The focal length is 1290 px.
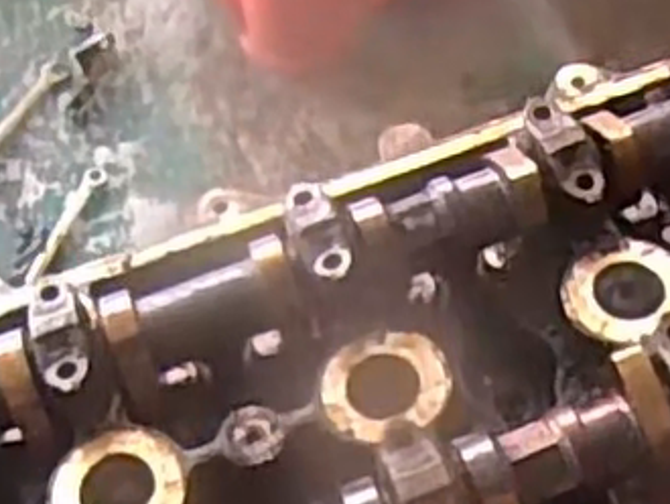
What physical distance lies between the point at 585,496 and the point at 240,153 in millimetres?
706

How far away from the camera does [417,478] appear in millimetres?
365

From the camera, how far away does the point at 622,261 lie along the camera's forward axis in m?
0.428

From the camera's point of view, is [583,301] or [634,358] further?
[583,301]

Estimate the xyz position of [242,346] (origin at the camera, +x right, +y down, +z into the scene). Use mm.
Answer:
(-31, 32, 446)

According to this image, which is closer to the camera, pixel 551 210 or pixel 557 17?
pixel 551 210

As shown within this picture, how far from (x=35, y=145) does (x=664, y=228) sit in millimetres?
694

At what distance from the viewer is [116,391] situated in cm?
41.9

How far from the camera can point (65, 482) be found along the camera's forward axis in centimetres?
40.9

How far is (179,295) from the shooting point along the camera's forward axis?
427mm

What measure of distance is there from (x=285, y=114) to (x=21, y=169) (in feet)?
0.701

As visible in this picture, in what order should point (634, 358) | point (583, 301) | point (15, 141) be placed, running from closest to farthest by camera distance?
point (634, 358) < point (583, 301) < point (15, 141)

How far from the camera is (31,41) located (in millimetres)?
1087

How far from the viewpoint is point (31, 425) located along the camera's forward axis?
1.358 ft

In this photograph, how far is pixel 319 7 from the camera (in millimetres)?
1021

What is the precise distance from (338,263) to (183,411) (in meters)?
0.079

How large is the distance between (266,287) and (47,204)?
0.637 m

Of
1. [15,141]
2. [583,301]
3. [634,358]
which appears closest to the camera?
[634,358]

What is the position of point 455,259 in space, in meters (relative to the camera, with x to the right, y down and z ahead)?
(0.043, 0.002, 0.454)

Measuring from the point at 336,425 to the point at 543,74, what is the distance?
28.31 inches

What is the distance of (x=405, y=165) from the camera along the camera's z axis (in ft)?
1.496

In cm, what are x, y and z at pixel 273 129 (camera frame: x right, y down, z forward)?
(-5.1, -10.1, 105.9)
